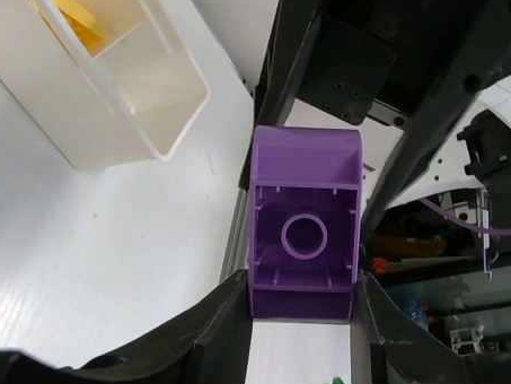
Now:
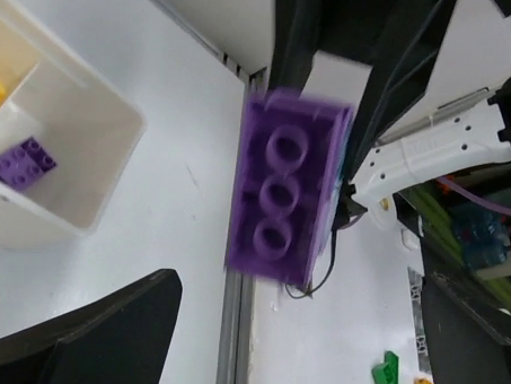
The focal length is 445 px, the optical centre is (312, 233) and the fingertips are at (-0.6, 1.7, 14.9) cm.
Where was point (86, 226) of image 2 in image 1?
[164, 153]
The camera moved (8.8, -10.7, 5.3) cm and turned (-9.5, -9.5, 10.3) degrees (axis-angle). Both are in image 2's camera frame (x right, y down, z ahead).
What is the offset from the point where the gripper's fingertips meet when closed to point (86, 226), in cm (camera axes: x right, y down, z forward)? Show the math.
Match in image 1: (164, 153)
Lens distortion: small
With the camera's turn undone = (164, 153) rotated by (9.5, 9.5, -10.3) degrees = (220, 101)
Shift in x = 220 - 86 = 134 px
Pixels from centre = 220 - 312 = -92 px
Depth = (focal length * move right - pixels from centre * move ahead) / shift = (445 * 8.8 - (-92) * 5.3) / 134 = (3916 - (-487.6)) / 134 = 4403.6 / 134 = 32.9 cm
Right of the camera ~ -16.9 cm
Down from the camera ~ -0.5 cm
From the fingertips = (right, down, depth) - fingertips = (-16.9, -0.5, 32.9) - (-0.6, 1.7, 14.9) = (-16.3, -2.2, 18.0) cm
Between the fingers? no
